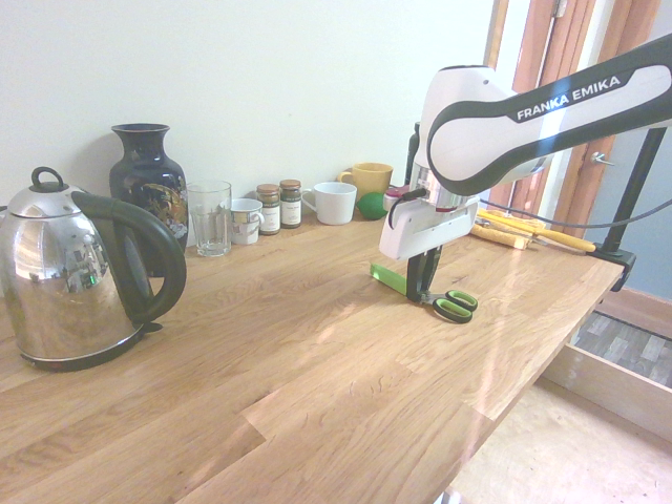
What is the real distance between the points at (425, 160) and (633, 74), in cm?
25.9
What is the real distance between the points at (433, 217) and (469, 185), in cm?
16.2
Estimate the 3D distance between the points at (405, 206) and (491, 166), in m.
0.161
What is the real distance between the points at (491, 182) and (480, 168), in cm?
2.1
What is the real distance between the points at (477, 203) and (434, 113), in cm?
18.6
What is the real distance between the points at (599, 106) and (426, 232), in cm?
28.2
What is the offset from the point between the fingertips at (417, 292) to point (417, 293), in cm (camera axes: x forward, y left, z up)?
-1.8, 0.4, 0.0
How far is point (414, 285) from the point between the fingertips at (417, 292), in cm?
2.6
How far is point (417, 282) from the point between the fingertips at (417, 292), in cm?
3.4
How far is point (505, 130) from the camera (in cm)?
38.9
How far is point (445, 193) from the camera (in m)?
0.556
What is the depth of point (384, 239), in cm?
56.9
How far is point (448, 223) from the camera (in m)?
0.622
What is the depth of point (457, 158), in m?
0.420
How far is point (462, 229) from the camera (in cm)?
65.9
